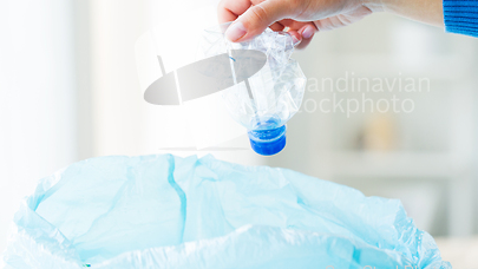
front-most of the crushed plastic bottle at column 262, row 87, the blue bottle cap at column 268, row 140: blue bottle cap
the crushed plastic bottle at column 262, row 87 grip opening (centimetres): 7.8
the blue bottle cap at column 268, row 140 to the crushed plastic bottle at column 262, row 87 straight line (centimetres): 10.0
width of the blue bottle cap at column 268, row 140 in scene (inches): 1.1
